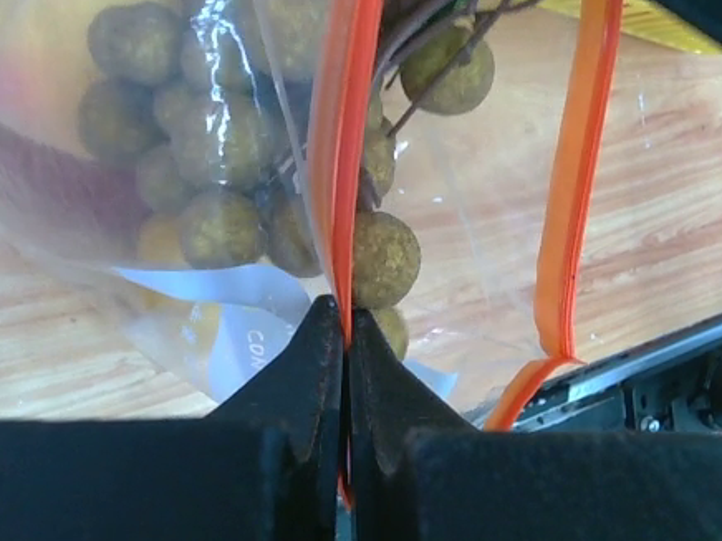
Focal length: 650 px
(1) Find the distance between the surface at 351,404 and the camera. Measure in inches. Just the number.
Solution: 3.7
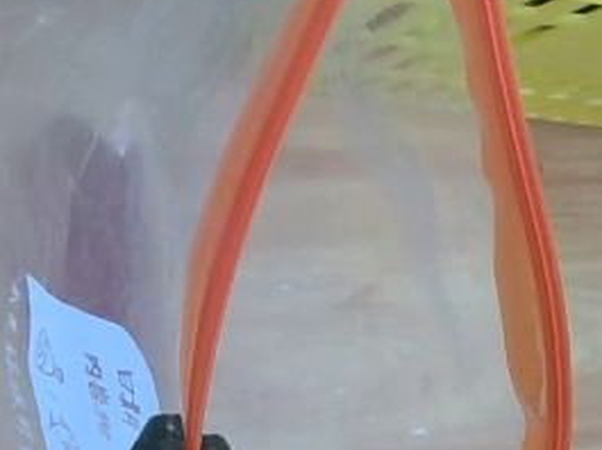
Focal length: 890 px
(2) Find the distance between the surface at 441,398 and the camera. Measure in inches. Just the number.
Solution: 17.0
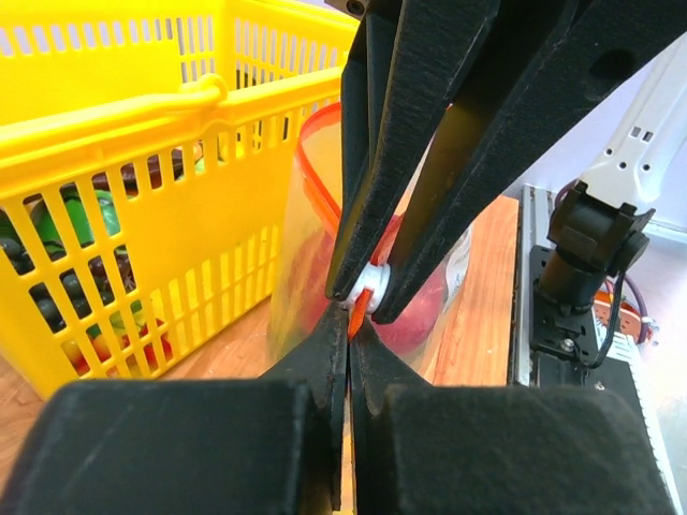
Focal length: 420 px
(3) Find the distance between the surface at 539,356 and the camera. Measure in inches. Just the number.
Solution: 17.0
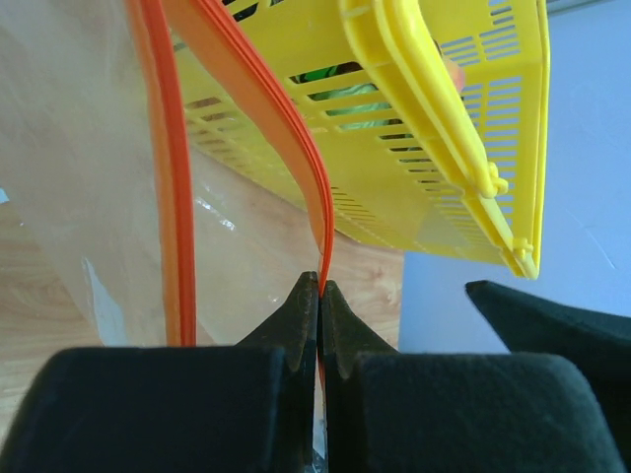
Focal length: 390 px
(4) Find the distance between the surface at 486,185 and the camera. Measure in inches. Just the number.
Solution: 8.4
